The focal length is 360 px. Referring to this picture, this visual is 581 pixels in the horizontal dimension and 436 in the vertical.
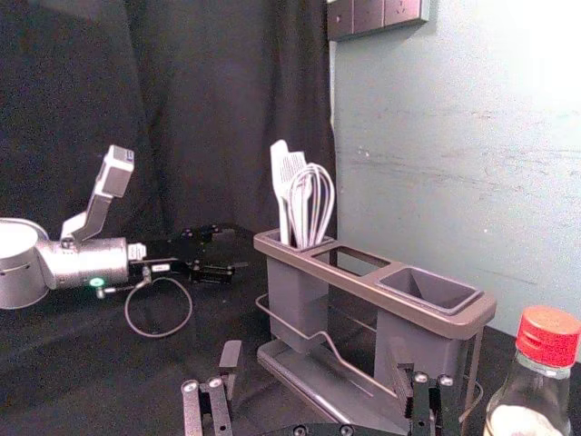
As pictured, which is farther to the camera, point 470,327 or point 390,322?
point 390,322

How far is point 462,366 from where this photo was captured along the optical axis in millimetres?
259

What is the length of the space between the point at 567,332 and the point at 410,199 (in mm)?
703

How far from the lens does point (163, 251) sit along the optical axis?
0.469 m

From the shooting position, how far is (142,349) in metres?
0.464

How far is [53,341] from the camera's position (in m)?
0.489

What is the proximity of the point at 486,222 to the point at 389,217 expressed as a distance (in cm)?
23.9

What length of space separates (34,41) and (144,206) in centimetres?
37.9

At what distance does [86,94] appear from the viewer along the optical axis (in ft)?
2.381

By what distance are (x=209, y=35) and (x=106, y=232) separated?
51.9cm

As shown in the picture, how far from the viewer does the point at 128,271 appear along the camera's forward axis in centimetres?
43.9

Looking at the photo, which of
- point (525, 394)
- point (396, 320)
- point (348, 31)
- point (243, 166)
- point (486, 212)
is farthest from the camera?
point (243, 166)

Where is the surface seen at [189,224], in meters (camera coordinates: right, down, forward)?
(-0.269, 0.016, 0.956)

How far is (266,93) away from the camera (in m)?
0.941

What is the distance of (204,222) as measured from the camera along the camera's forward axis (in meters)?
0.976

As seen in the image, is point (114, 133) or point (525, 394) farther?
point (114, 133)

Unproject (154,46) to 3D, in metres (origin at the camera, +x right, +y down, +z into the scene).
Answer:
(-0.305, -0.388, 0.801)

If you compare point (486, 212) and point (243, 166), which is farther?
point (243, 166)

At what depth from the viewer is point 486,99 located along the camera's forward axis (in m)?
0.703

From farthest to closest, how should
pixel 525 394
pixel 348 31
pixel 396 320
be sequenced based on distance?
pixel 348 31 > pixel 396 320 > pixel 525 394

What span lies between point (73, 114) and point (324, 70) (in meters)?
0.614

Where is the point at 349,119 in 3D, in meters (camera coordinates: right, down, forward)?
(0.162, -0.269, 0.966)

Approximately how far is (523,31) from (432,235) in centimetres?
44.1
